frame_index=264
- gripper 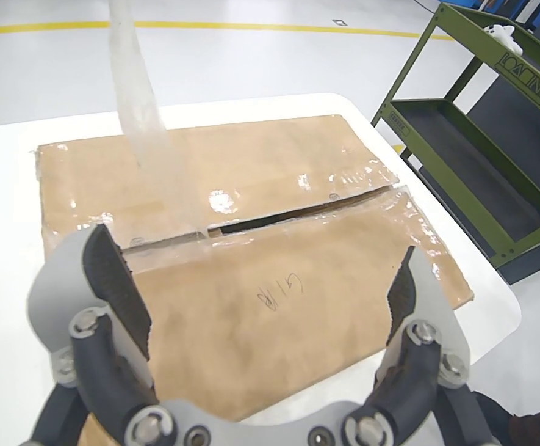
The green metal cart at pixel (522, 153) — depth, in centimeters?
Close to 115.1 cm.
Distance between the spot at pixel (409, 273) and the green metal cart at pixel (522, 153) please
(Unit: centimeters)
roughly 144.8 cm
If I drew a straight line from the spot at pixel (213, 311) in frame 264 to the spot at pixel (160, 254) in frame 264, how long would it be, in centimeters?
Looks like 5.6 cm.
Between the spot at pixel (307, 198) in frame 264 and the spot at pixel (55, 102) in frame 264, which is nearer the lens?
The spot at pixel (307, 198) in frame 264, by the look of it.
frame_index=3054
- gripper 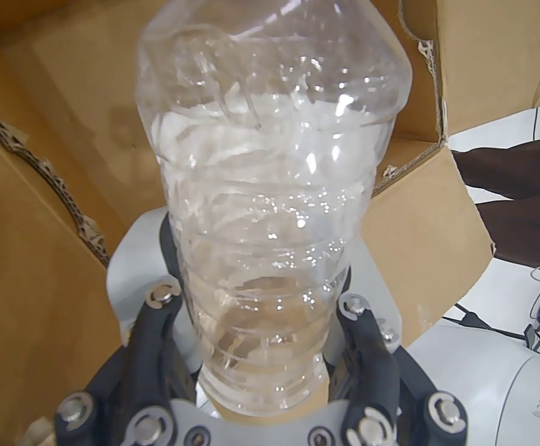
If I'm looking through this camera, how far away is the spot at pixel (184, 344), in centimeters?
About 9.0 cm from the camera.
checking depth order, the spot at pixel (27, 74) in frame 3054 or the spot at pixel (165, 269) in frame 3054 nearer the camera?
Going with the spot at pixel (165, 269) in frame 3054.
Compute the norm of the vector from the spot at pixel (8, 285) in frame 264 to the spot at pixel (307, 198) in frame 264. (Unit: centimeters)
Approximately 34.5 cm.
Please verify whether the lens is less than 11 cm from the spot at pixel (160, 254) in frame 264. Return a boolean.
false
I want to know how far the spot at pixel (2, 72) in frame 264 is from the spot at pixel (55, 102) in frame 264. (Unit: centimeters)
Looks like 39.3 cm.
